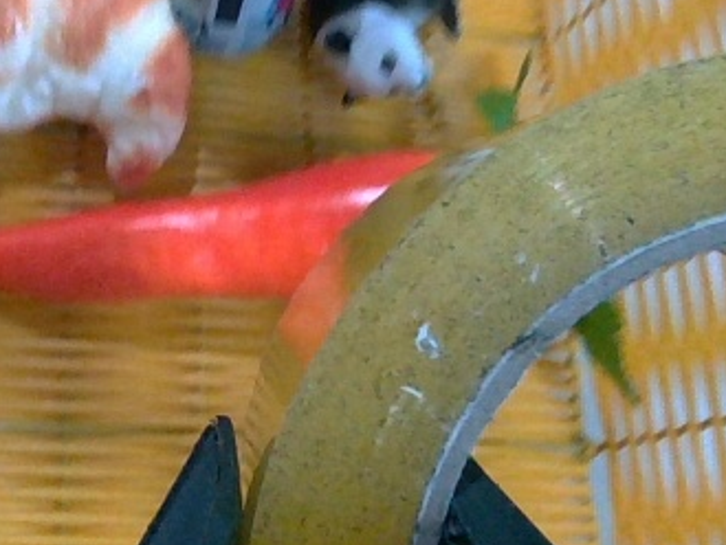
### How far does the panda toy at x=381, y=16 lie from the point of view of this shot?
25.6 centimeters

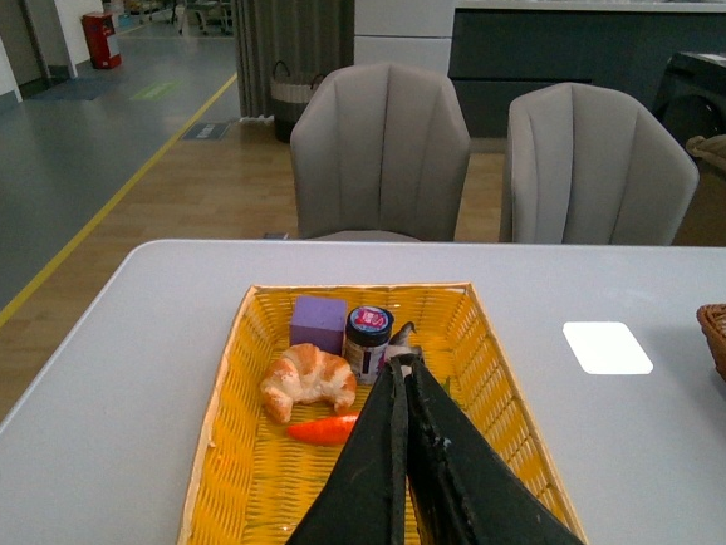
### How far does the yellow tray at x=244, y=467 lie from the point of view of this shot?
43.6 centimeters

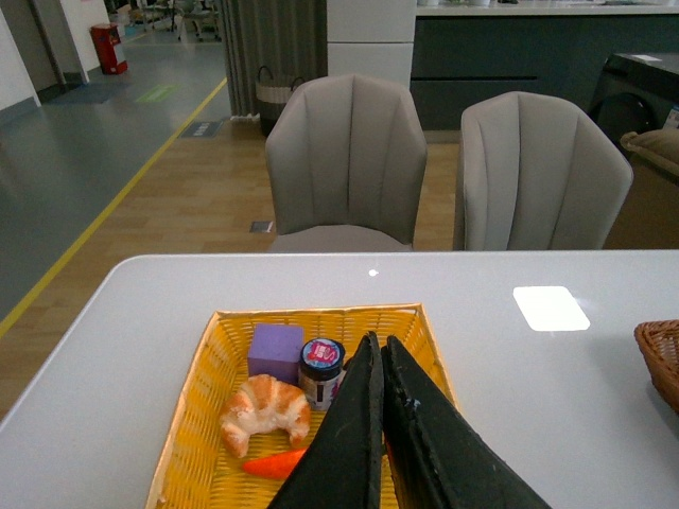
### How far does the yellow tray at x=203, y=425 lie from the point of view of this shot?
43.7 centimeters

